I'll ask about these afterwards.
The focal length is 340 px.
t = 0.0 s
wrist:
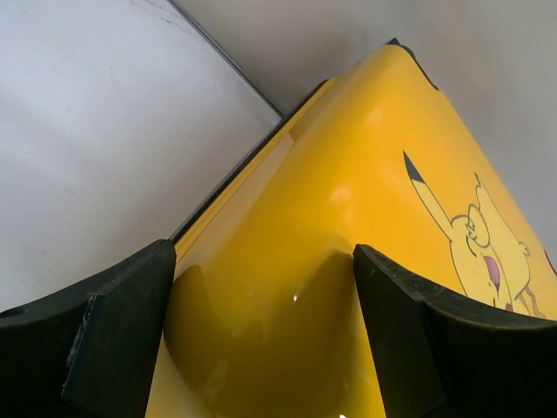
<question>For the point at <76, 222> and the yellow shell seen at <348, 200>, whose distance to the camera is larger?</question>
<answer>The more distant is the point at <76, 222>.</answer>
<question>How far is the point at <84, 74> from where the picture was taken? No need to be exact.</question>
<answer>I'd estimate 316 mm.</answer>
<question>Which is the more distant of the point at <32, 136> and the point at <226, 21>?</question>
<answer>The point at <226, 21>, I'd say.</answer>
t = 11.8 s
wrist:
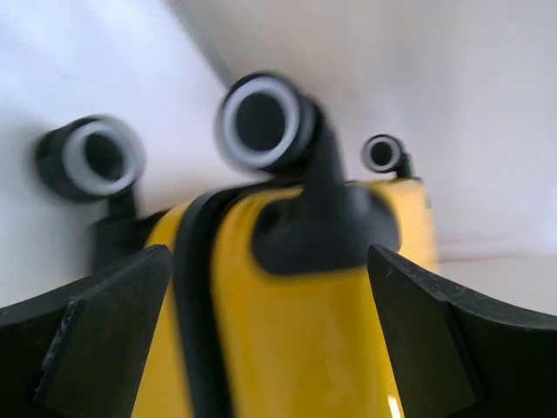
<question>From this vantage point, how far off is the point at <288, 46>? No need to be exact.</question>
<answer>Its depth is about 434 mm.</answer>
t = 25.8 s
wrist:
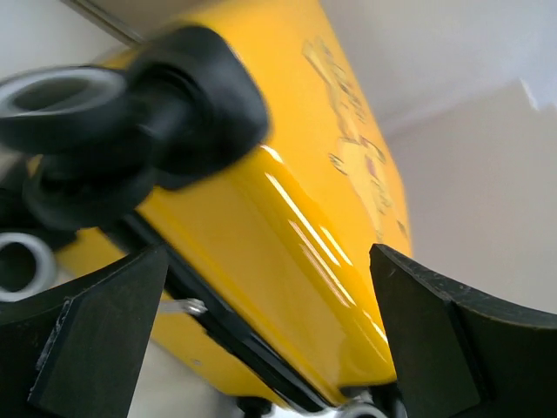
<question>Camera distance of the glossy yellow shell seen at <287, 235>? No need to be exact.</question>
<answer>About 214 mm.</answer>
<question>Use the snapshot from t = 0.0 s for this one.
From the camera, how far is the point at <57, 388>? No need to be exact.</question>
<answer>Around 67 mm.</answer>
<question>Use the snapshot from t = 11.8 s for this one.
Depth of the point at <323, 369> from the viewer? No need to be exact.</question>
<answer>161 mm from the camera.</answer>
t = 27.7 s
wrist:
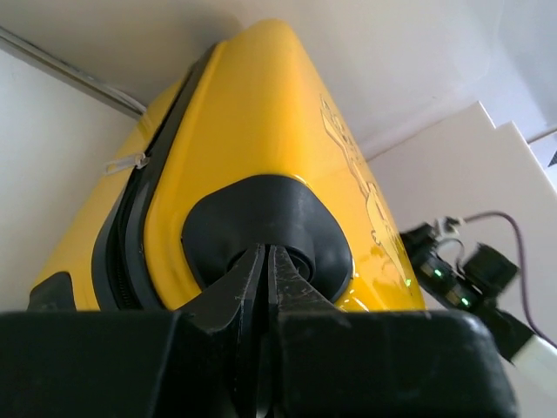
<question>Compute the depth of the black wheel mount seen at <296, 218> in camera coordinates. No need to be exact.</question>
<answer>Depth: 168 mm.</answer>
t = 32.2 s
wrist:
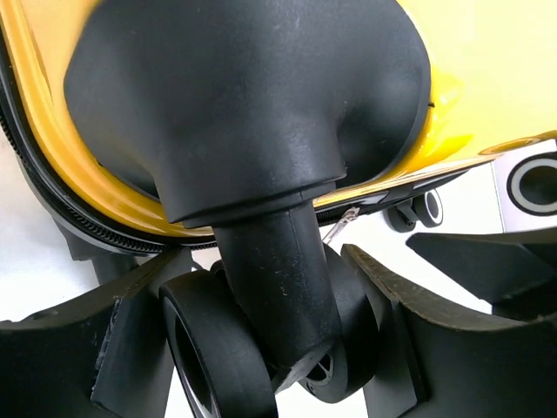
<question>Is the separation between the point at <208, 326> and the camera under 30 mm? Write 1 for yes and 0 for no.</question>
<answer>0</answer>
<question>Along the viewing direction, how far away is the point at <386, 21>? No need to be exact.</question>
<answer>80 mm or so.</answer>
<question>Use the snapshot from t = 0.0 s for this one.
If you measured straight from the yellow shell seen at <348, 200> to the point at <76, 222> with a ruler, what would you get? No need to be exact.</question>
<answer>About 222 mm apart.</answer>
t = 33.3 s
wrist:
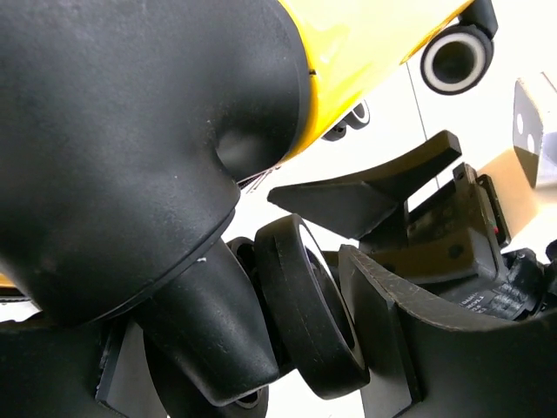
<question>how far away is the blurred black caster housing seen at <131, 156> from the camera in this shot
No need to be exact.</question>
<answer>Approximately 59 mm.</answer>
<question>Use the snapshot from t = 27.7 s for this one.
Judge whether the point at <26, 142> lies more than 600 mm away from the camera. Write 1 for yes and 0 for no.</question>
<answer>0</answer>
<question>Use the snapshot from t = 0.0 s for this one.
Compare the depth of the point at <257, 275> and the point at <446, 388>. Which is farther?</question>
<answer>It's the point at <257, 275>.</answer>
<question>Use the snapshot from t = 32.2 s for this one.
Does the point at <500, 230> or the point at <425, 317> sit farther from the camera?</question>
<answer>Looks like the point at <500, 230>.</answer>
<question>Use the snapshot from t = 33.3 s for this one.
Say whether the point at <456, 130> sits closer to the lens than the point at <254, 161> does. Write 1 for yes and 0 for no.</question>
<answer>0</answer>
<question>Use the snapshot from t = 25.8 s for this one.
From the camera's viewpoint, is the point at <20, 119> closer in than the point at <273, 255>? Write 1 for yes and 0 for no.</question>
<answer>1</answer>
